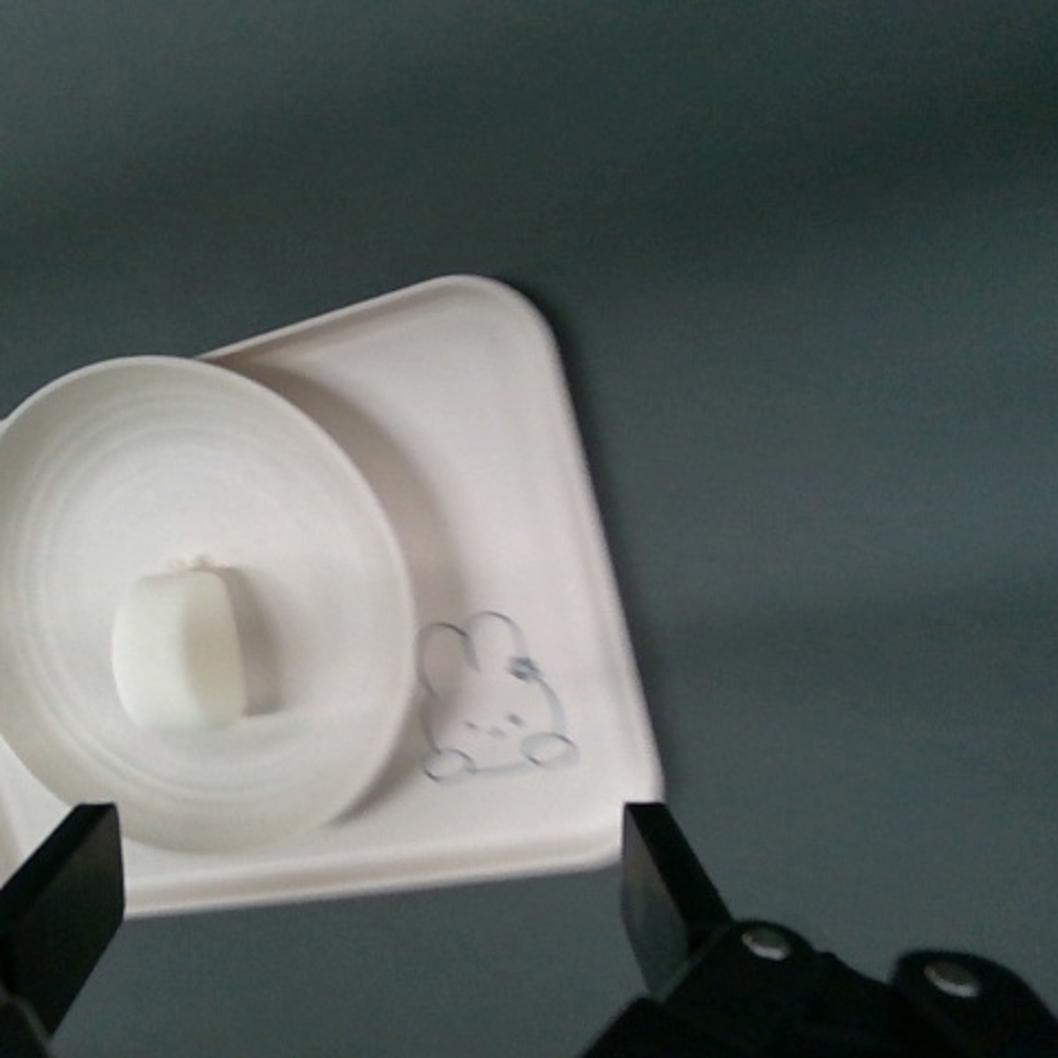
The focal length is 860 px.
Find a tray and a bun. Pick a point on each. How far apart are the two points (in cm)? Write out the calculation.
Tray: pixel (483, 430), depth ≈ 31.1 cm
Bun: pixel (184, 646), depth ≈ 32.9 cm
Gap across the image ≈ 14.0 cm
Depth gap = 32.9 − 31.1 = 1.8 cm
Straight-line distance = √(gap across the image² + depth gap²) = √(14.0² + 1.8²) = 14.1 cm
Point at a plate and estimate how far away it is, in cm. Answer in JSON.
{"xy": [294, 508], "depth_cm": 33.3}
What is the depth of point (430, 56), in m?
0.298
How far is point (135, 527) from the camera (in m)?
0.351
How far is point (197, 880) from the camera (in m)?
0.374
